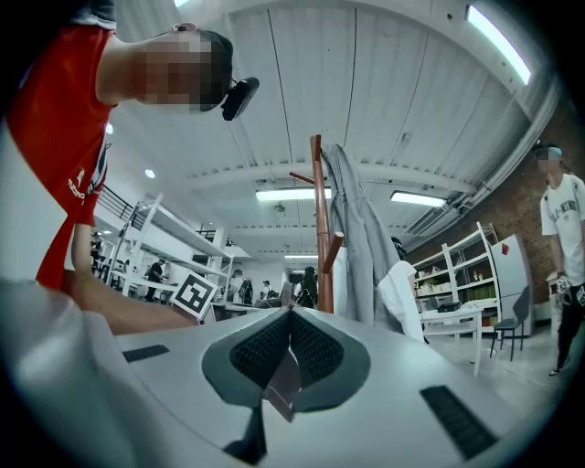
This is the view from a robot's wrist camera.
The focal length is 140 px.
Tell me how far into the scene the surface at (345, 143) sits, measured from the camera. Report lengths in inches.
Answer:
Approximately 61.6 inches
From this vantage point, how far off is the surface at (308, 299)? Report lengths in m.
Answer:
Approximately 1.785 meters
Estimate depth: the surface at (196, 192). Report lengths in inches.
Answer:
Approximately 93.9 inches
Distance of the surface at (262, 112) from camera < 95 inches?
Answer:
Yep
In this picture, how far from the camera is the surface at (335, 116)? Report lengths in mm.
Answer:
Approximately 1263 millimeters
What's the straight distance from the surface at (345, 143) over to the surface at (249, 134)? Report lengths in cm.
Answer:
Approximately 124.5 centimeters
